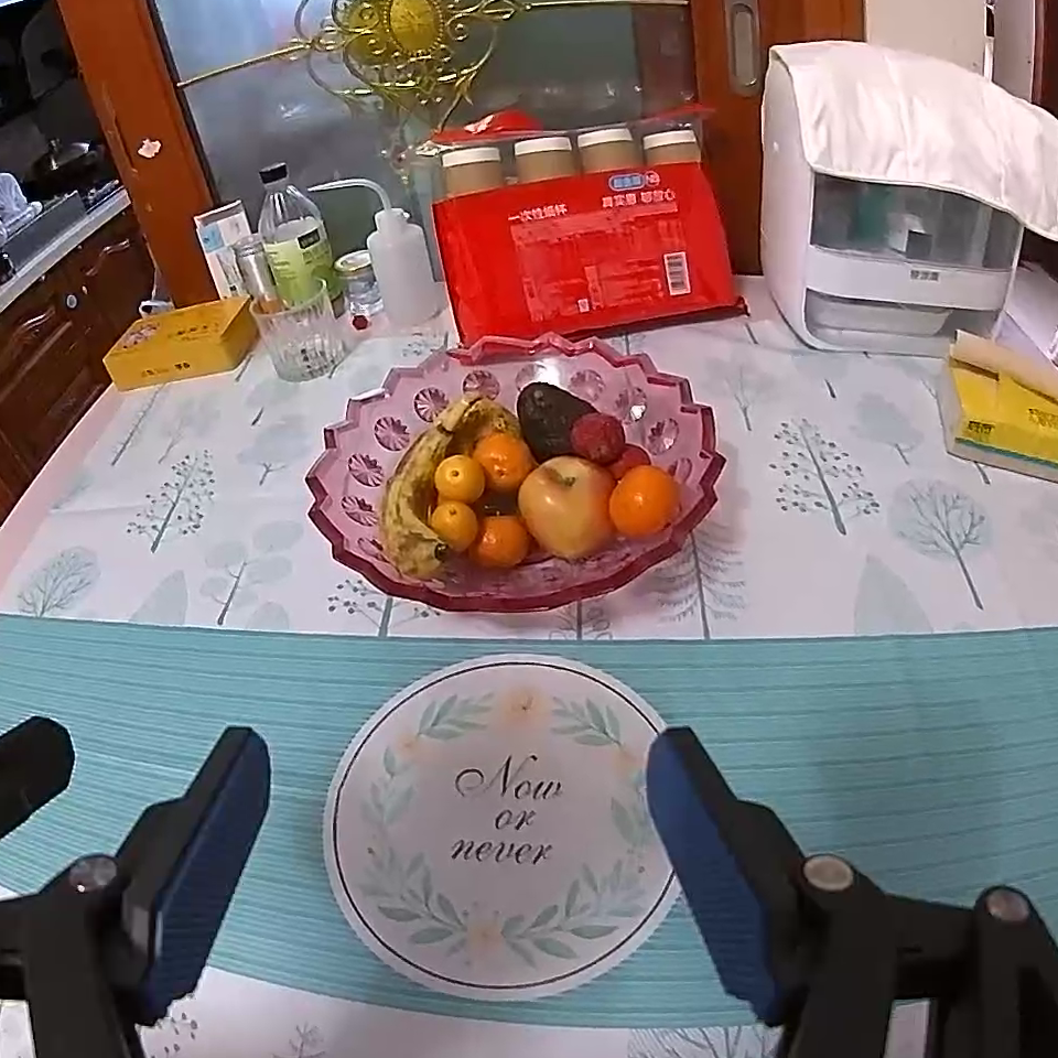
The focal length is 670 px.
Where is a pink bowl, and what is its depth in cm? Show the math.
Pixel: (654, 405)
Edges: (306, 482), (722, 467)
Apparent span = sqrt((722 - 306)**2 + (482 - 467)**2) = 416 px
Physical span ~ 27.0 cm
Depth = focal length * physical span / apparent span = 670 * 27.0 / 416 = 43.5 cm
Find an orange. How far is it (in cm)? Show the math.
Pixel: (648, 499)
Edges: (616, 529), (669, 476)
Apparent span = sqrt((669 - 616)**2 + (529 - 476)**2) = 75 px
Physical span ~ 4.5 cm
Depth = focal length * physical span / apparent span = 670 * 4.5 / 75 = 40.2 cm
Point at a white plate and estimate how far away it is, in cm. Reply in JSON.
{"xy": [495, 852], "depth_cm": 33.1}
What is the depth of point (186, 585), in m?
0.50
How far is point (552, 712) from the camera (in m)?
0.38
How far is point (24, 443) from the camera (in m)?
1.35
